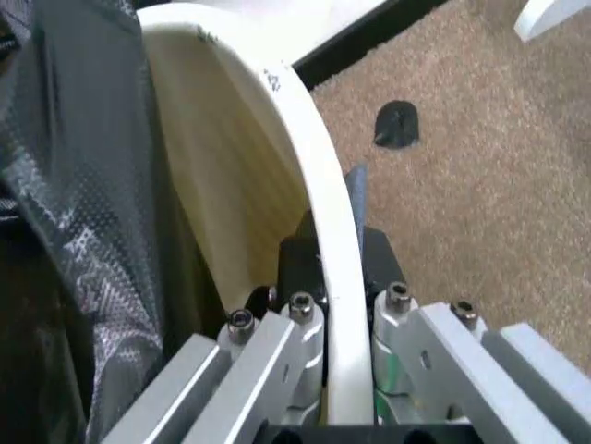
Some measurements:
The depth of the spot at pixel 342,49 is 47.0 centimeters.
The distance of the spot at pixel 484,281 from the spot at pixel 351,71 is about 30.5 centimeters.
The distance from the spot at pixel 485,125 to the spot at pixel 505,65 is 7.6 centimeters.
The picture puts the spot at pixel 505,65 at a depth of 41.2 centimeters.
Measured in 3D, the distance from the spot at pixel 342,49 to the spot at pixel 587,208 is 34.7 centimeters.
